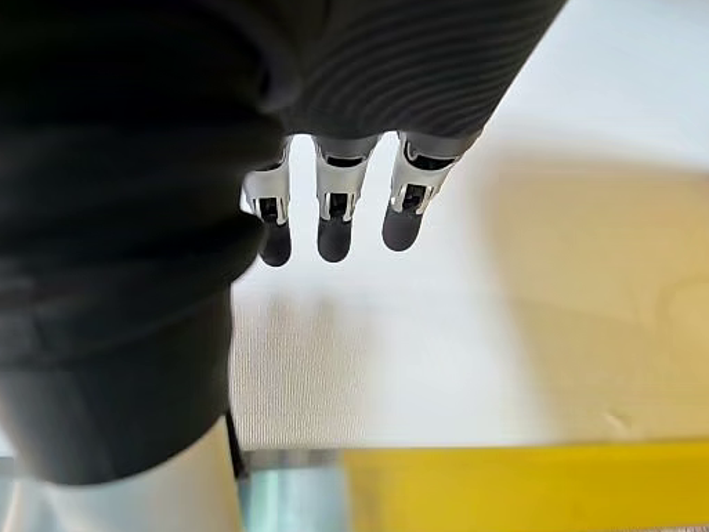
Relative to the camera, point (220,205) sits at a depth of 57 millimetres.
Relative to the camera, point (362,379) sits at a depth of 198 millimetres.
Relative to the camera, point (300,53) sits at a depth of 59 millimetres.
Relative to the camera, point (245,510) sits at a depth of 152 millimetres.
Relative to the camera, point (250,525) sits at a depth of 149 millimetres.
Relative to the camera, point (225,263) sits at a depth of 59 millimetres.
